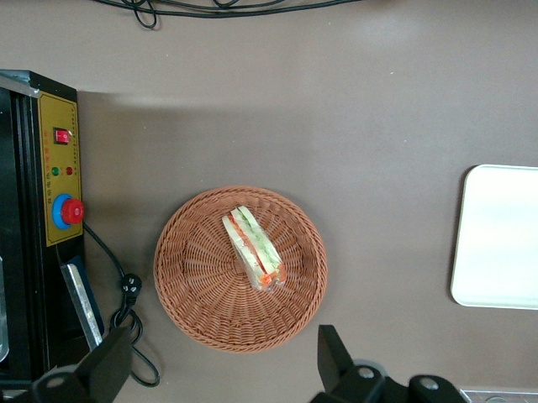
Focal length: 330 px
Comparing the cream tray at pixel (500, 238) and the red stop button at pixel (66, 211), the more distant object is the cream tray.
The width across the round reddish-brown basket at pixel (203, 277) works out to 29.6 cm.
Of the round reddish-brown basket at pixel (203, 277) and the sandwich at pixel (255, 248), the more remote from the camera is the round reddish-brown basket.
